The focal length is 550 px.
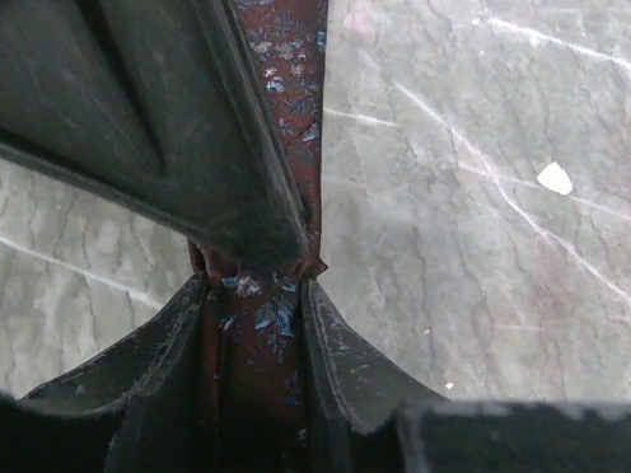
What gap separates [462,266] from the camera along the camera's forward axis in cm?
15.8

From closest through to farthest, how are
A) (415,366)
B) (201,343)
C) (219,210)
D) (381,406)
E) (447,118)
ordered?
(381,406)
(201,343)
(219,210)
(415,366)
(447,118)

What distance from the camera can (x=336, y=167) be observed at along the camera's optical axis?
6.58 inches

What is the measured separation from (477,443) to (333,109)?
0.491ft

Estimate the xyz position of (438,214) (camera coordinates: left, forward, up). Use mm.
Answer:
(-36, 163, 7)

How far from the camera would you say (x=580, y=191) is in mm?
165

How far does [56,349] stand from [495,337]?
0.12 metres

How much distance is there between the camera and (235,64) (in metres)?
0.10

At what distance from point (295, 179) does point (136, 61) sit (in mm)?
64

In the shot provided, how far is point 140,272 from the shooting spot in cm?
15.7

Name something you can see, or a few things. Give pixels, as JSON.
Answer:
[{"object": "speckled brown tie", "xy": [280, 71]}]

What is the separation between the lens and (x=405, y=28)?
182 mm

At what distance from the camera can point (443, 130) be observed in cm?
17.1

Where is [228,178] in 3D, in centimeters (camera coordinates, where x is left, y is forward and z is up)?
(1.8, 11.5, 1.2)

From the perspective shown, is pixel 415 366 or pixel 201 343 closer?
pixel 201 343

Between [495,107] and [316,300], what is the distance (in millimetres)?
92

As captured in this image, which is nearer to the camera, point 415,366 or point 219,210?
point 219,210

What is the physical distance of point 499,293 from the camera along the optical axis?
15.6 cm
